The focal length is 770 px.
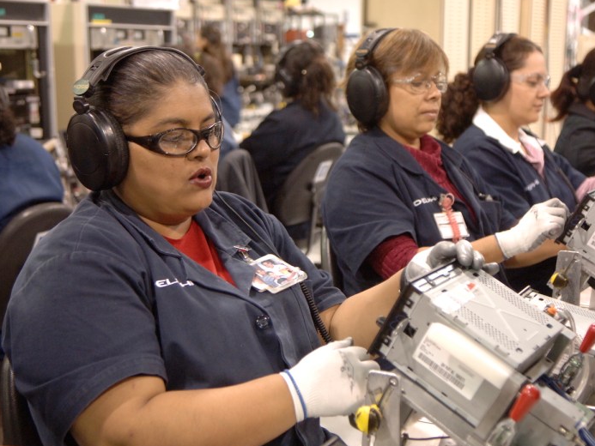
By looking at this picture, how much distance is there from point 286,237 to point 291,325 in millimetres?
252

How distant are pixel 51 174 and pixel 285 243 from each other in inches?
53.3

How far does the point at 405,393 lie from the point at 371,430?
0.07 meters

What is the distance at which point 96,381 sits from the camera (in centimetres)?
108

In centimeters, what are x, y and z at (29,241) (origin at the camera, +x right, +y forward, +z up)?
(-78, 228, -5)

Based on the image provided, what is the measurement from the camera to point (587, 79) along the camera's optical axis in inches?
134

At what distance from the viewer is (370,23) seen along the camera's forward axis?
3856 millimetres

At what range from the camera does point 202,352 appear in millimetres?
1219

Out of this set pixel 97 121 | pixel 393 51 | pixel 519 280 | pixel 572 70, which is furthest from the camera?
pixel 572 70

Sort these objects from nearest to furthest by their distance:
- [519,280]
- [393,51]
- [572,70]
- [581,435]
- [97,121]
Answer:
[581,435] < [97,121] < [393,51] < [519,280] < [572,70]

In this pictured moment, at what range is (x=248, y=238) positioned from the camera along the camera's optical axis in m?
1.48

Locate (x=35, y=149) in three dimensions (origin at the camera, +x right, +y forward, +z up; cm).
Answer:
(-89, 266, 25)

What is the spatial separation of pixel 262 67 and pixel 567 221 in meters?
5.08

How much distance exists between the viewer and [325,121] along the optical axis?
3.86 metres

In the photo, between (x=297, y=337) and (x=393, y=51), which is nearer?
(x=297, y=337)

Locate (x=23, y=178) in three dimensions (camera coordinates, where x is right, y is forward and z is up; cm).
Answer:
(-89, 254, 14)

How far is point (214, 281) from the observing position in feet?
4.25

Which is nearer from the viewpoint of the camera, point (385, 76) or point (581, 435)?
point (581, 435)

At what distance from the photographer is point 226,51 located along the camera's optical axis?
5.42 meters

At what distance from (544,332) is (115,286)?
63 cm

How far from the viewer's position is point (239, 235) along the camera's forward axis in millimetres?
1472

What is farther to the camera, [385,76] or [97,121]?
[385,76]

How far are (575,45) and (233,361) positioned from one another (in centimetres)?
496
